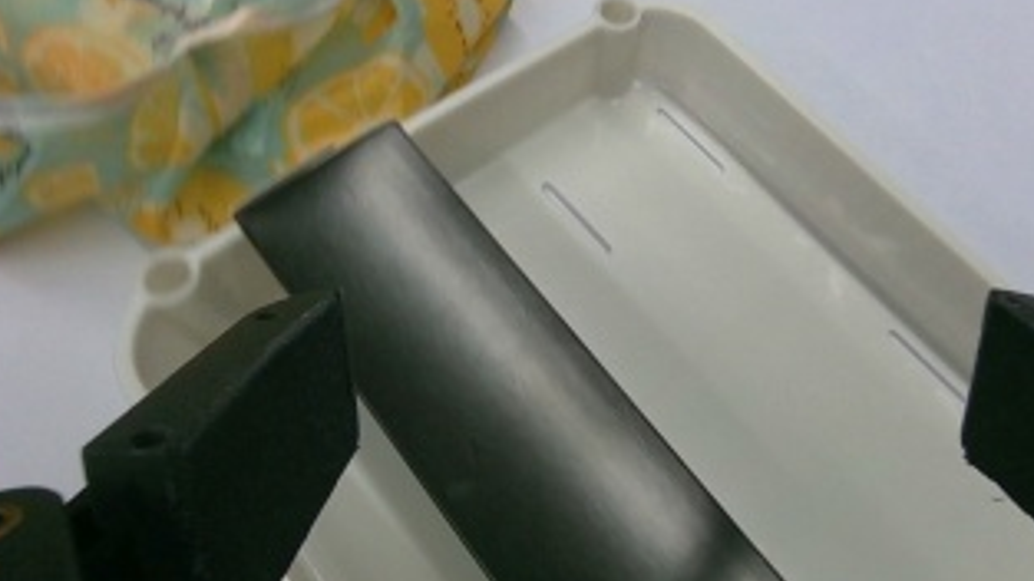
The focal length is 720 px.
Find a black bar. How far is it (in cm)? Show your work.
Pixel: (559, 437)
Edge pixels: (443, 510), (605, 374)
Apparent span = √((605 − 443)² + (510 − 374)²) = 212 px
Physical span ≈ 4.6 cm
Distance = focal length × physical span ÷ apparent span = 720 × 4.6 ÷ 212 = 15.6 cm
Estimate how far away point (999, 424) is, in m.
0.090
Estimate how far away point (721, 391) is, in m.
0.228
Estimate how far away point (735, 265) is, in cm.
24.7
